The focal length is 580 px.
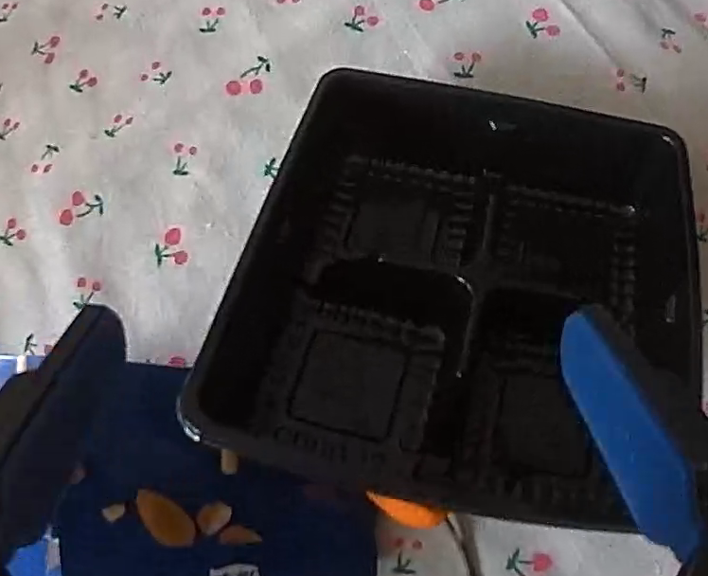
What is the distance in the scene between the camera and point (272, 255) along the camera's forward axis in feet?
0.476

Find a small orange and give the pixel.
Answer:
(404, 513)

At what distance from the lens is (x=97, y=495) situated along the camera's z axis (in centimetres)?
12.8

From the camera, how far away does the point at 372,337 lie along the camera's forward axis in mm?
151

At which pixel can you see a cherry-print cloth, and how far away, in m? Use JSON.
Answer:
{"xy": [272, 6], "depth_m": 0.207}

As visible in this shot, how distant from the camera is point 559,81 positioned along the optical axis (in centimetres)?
19.0

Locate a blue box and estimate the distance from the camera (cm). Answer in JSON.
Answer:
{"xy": [196, 536], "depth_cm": 13.7}

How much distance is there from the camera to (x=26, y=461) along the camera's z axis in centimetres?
7.4

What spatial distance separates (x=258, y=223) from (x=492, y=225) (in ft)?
0.221

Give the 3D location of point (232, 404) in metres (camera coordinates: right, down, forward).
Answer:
(-0.028, 0.028, 0.135)

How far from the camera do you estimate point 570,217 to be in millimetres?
167

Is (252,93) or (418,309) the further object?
(252,93)

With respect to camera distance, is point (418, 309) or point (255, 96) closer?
point (418, 309)

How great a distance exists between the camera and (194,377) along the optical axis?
126mm

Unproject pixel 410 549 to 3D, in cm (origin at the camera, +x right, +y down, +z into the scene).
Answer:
(1.7, 8.1, 16.5)

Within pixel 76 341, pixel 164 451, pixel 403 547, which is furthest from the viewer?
pixel 403 547

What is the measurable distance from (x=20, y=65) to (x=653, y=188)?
253 millimetres

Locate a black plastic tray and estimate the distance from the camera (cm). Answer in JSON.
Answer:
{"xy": [451, 290], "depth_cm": 15.0}

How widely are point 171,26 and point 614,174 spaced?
0.579 feet

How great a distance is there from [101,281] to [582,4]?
20.8 centimetres

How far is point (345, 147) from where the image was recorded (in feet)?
0.571
